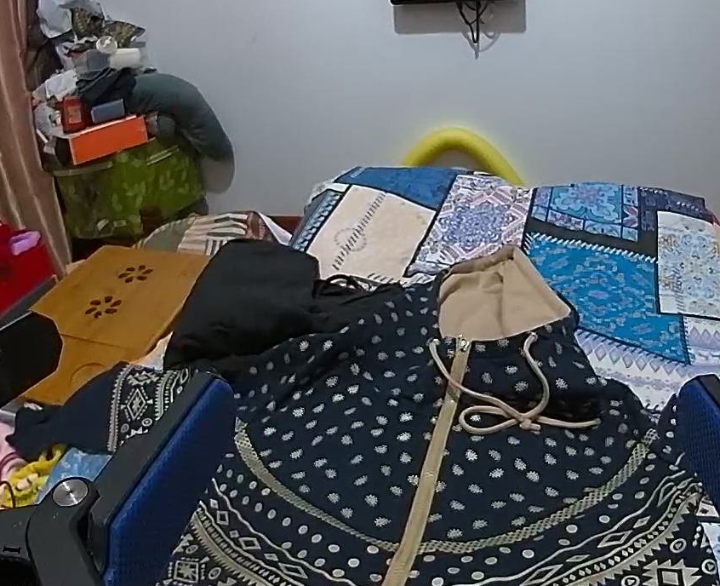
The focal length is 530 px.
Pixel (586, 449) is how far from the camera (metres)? Relative to the camera, pixel (586, 449) sits at a depth of 0.43m.
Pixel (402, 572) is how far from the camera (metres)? Relative to the camera, pixel (402, 572) sits at a depth of 0.31m.
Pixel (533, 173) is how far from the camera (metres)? Relative to the camera, pixel (533, 173) sits at a depth of 1.58m.
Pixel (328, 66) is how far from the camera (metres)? Relative to the camera, pixel (328, 66) sits at a depth of 1.63m.
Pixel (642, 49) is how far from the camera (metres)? Relative to the camera, pixel (642, 49) sits at a depth of 1.26m.
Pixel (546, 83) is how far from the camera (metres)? Relative to the camera, pixel (546, 83) sits at a depth of 1.42m.
